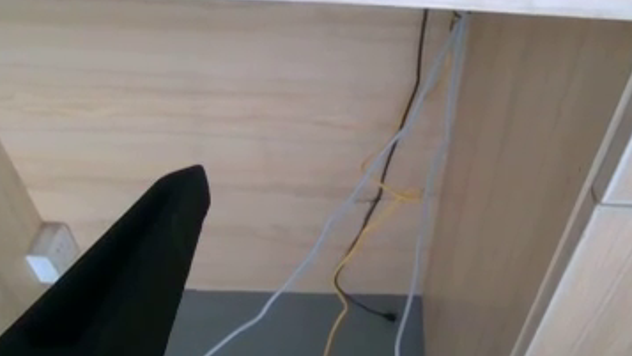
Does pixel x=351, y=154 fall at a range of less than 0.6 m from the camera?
no
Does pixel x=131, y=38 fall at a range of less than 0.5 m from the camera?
no
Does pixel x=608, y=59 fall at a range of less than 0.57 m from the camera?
yes
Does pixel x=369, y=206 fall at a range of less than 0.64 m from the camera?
no
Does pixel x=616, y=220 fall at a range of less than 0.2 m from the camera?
no
